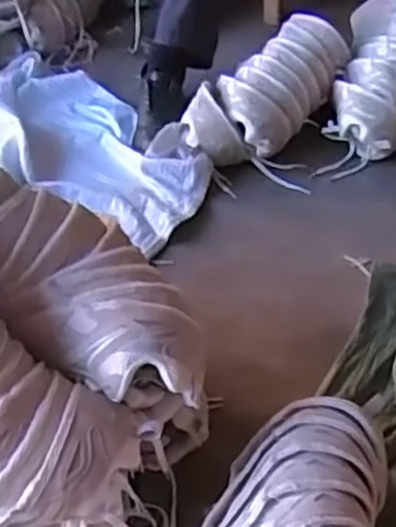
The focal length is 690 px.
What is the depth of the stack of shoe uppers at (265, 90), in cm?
131.3
